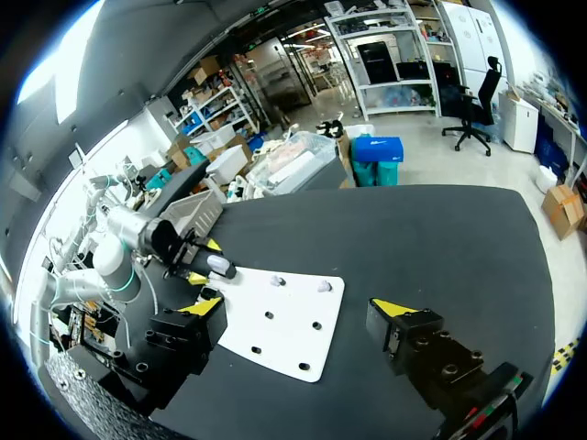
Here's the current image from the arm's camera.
### What is the distance between the camera and the point at (217, 132)?
A. 245.6 cm
B. 530.6 cm
A

### What distance separates the point at (242, 163) from the point at (201, 280)?
A. 48.3 cm
B. 171.7 cm
C. 91.1 cm
B

### In this picture, how far from the camera is the point at (201, 280)?
A. 34.4 cm
B. 58.3 cm
C. 20.3 cm
A

### How far is the point at (304, 281) from where the picture was taken?
A. 18.5 cm
B. 78.4 cm
C. 29.9 cm
D. 48.4 cm
C

